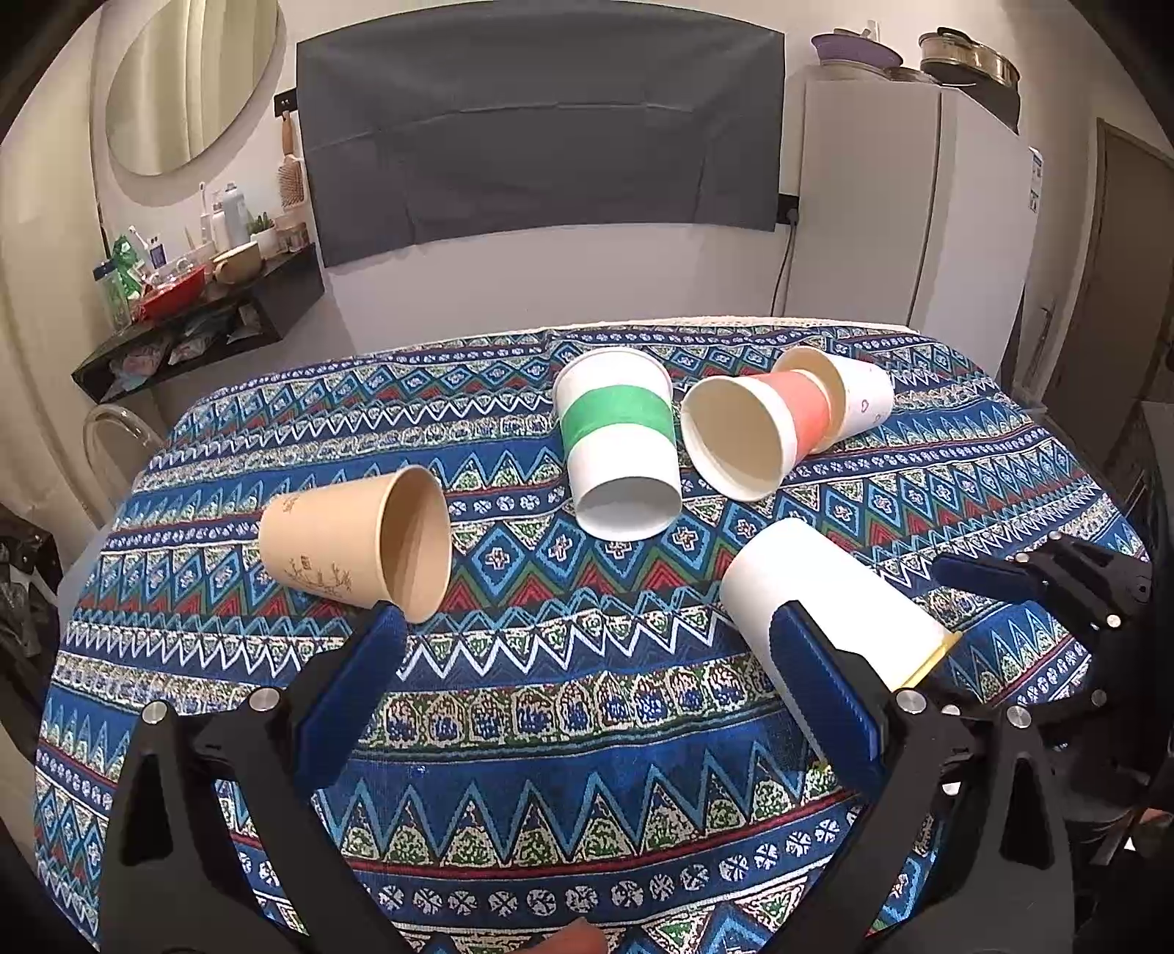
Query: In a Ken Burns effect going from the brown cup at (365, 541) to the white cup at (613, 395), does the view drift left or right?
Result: right
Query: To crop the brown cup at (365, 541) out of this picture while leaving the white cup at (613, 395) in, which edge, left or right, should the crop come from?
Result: left
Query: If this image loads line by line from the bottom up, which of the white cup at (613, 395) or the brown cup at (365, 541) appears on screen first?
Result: the brown cup
